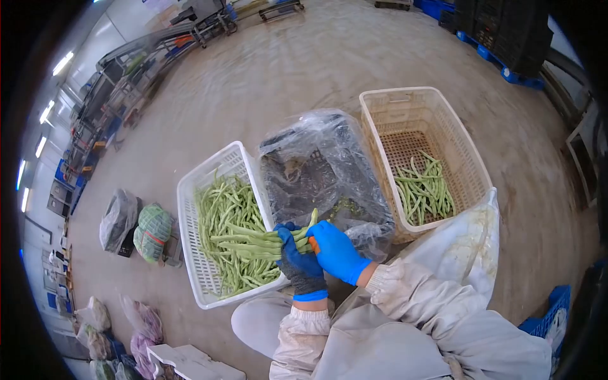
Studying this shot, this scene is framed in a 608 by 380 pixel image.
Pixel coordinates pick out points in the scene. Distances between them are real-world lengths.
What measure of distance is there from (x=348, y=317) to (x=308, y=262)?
136 millimetres

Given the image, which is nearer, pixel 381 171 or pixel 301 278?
pixel 301 278

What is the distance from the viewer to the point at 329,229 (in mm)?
380

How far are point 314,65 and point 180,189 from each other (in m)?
1.56

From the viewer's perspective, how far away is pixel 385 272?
0.31 metres

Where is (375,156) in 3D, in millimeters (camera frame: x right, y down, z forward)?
(246, -184, 773)

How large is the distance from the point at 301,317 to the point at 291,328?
0.089 ft

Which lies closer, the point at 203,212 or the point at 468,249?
the point at 468,249

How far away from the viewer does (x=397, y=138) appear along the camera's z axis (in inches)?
40.27

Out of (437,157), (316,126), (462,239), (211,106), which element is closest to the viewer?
(462,239)

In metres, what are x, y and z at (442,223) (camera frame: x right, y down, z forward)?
(0.367, 0.067, 0.481)

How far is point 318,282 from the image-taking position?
1.118 ft

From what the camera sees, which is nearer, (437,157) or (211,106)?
(437,157)

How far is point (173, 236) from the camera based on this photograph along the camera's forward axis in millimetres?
1055

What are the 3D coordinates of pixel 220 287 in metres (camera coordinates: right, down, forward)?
(-0.441, 0.395, 0.750)

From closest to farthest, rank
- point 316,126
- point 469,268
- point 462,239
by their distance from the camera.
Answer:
1. point 469,268
2. point 462,239
3. point 316,126

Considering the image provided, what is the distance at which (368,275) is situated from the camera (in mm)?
317

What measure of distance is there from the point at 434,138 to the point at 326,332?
3.417 feet

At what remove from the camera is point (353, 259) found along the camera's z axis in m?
0.34

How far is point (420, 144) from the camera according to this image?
0.98 meters

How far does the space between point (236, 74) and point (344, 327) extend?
2537mm

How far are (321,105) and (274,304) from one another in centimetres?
124.9

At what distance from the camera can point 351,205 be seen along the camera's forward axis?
2.942ft
